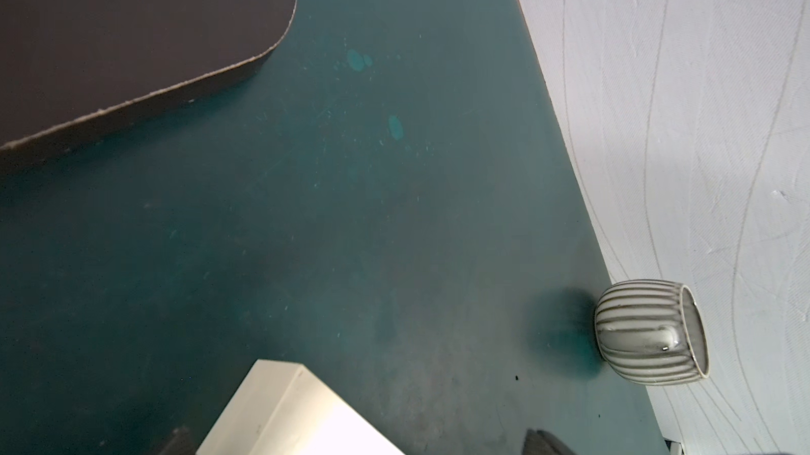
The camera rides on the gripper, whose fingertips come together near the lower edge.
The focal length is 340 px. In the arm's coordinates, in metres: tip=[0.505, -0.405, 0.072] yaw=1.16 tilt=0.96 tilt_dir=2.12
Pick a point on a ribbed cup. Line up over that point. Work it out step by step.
Ribbed cup: pixel (646, 333)
Spot straight below the gripper: (325, 441)
Offset right in the image ≈ 0.327 m
Offset up in the image ≈ 0.044 m
Image right, in the arm's axes = (cos(yaw), sin(yaw)) = (cos(1.16), sin(1.16)) = (0.399, 0.917)
Image up, in the arm's axes = (-sin(yaw), cos(yaw)) = (-0.917, 0.399)
Move = offset right × image right + offset up × image up = 0.327 × (0.399, 0.917) + 0.044 × (-0.917, 0.399) = (0.090, 0.317) m
Target = tip + move = (0.505, -0.405) + (0.090, 0.317) = (0.595, -0.088) m
Distance to move = √(0.090² + 0.317²) = 0.330 m
Lined up already (within 0.02 m)? 0.330 ≥ 0.02, so no
